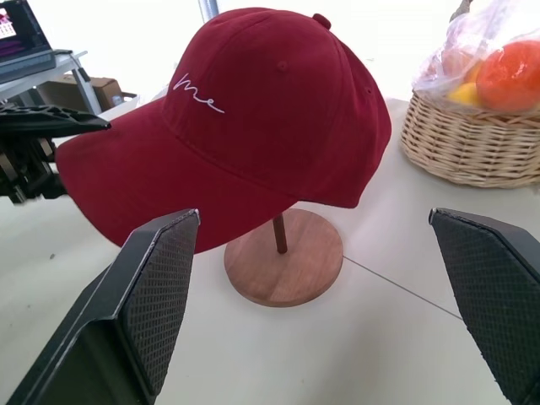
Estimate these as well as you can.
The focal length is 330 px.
Prompt: How much farther off is the spot at pixel (262, 197) than the spot at pixel (181, 234)? Answer in cm.
Response: 11.1 centimetres

Prompt: Can you tell how far the spot at pixel (44, 125) is from the camera? Answer in cm.
Response: 25.1 centimetres

Prompt: What distance is the spot at pixel (256, 189) from the camera at? Answer in cm.
Response: 19.9 centimetres

Prompt: Which is closer to the camera if you compare the spot at pixel (18, 149) and the spot at pixel (364, 327)?
Response: the spot at pixel (18, 149)

Prompt: Depth estimate for the spot at pixel (516, 145), please. Answer in cm.
Response: 37.6 centimetres

